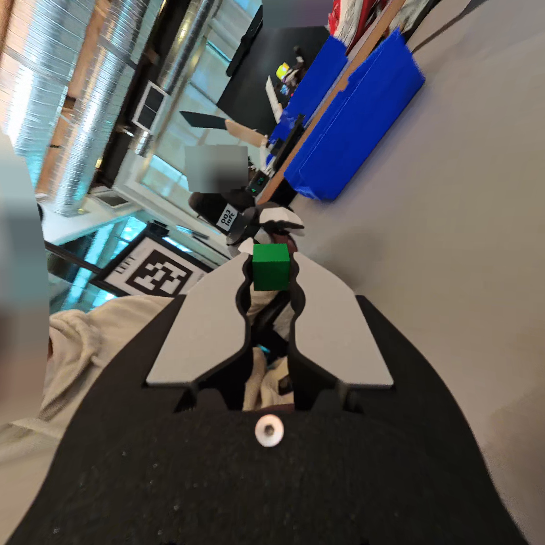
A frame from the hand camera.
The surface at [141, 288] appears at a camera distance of 71 centimeters.
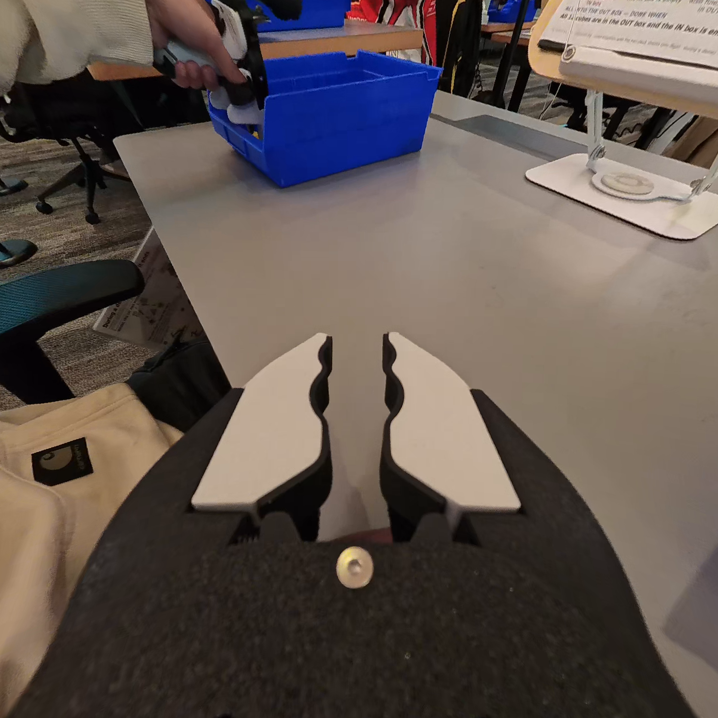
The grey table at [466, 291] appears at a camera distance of 29 centimeters.
